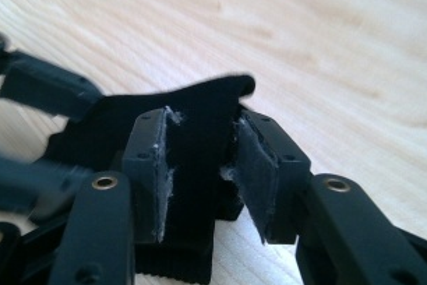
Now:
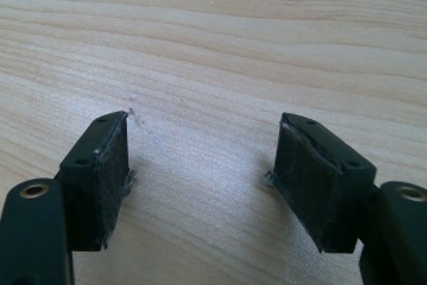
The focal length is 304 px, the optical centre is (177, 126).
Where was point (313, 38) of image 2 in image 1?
out of view
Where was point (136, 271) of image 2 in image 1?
out of view
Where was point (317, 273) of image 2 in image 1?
out of view
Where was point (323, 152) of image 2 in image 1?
on the gripper
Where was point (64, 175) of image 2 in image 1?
on the gripper
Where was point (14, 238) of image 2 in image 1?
on the gripper
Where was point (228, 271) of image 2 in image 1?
out of view
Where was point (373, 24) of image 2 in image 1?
out of view
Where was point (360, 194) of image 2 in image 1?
on the gripper
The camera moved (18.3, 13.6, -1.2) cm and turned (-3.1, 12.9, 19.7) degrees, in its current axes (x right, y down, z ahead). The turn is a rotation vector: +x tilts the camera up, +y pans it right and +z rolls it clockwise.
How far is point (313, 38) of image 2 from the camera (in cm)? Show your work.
Same point in image 1: out of view, so can't triangulate
Depth by eye ≈ 13.9 cm
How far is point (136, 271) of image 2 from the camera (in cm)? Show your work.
Same point in image 1: out of view, so can't triangulate
Depth by eye ≈ 9.2 cm
